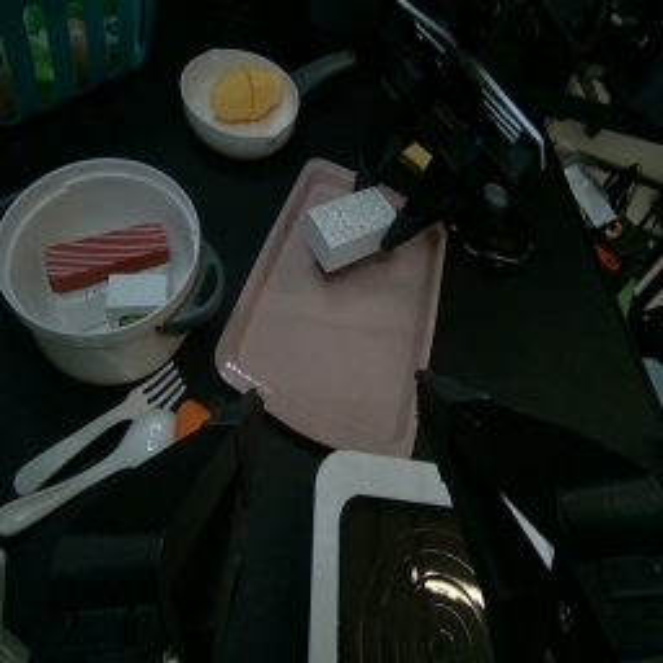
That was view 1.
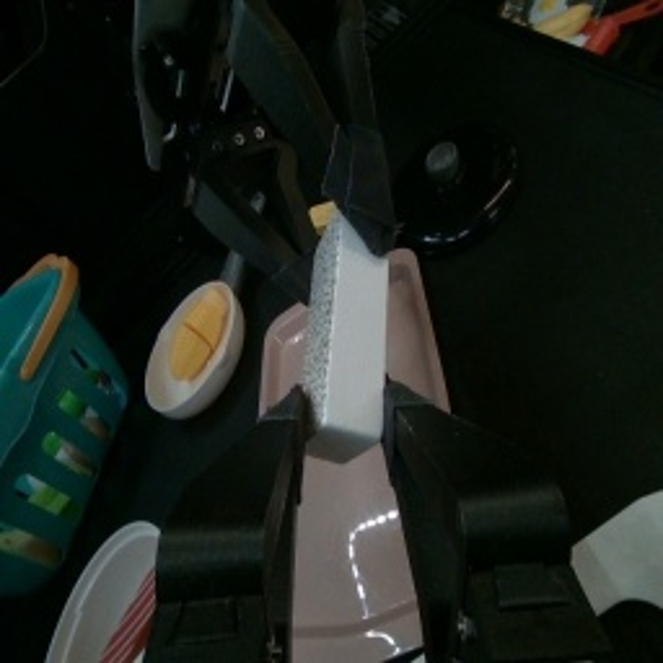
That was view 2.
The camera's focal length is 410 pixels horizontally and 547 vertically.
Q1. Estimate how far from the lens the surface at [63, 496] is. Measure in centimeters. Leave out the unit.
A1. 42.8

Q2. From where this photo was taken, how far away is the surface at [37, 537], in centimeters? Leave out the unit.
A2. 40.6

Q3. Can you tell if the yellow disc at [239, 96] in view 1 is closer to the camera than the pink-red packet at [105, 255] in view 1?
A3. No

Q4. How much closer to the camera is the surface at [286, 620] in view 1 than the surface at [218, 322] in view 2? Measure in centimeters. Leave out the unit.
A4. 21.9

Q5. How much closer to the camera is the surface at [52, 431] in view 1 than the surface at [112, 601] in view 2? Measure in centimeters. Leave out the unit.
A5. 5.4

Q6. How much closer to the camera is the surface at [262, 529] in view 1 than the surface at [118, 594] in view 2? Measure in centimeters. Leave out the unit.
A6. 5.6

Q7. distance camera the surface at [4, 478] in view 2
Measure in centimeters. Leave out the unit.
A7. 38.2

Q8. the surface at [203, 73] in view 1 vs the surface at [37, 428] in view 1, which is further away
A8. surface at [203, 73] in view 1

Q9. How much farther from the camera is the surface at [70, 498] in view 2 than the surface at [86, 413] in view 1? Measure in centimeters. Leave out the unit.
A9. 16.2

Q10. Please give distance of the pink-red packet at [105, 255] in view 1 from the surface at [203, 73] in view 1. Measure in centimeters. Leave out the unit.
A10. 24.4

